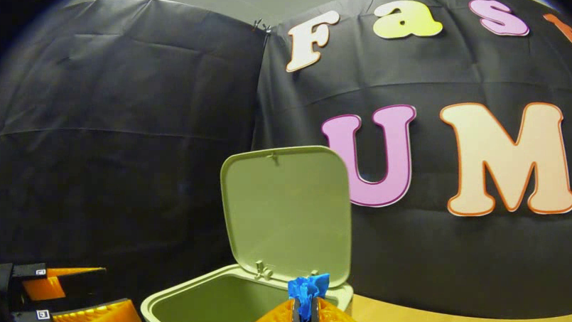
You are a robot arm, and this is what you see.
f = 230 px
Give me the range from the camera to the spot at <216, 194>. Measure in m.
~0.859 m

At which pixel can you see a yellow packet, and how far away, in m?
not in view

